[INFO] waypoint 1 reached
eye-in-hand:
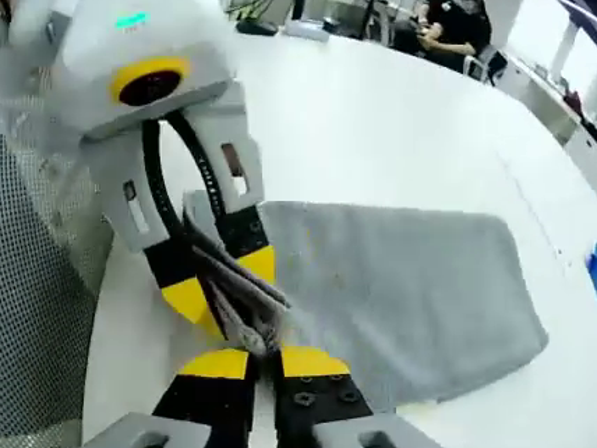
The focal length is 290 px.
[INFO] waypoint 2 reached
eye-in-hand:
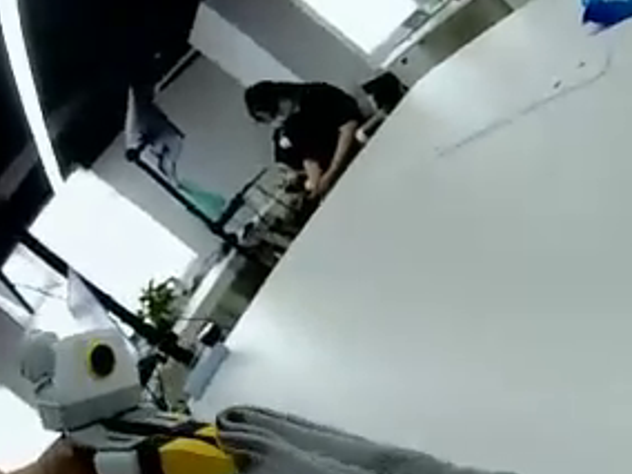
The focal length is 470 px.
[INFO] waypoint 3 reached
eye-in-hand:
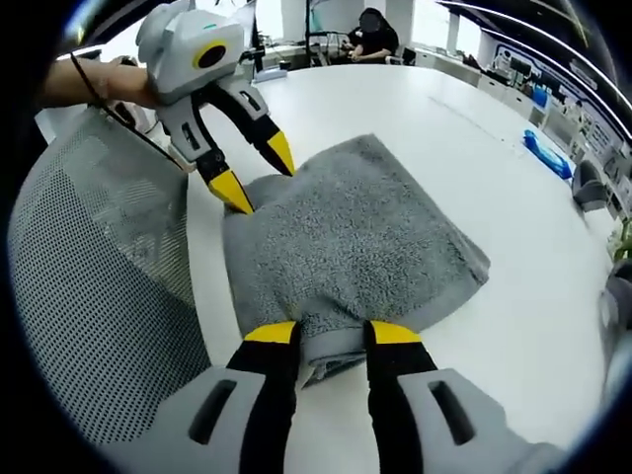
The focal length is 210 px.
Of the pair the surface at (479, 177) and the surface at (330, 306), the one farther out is the surface at (479, 177).
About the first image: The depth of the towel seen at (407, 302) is 230 mm.
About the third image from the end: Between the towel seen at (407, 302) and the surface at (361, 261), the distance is 53 mm.
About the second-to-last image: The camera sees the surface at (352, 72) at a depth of 4653 mm.
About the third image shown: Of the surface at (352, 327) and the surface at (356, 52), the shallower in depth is the surface at (352, 327).
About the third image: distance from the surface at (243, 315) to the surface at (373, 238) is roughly 108 mm
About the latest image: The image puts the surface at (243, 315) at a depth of 132 mm.
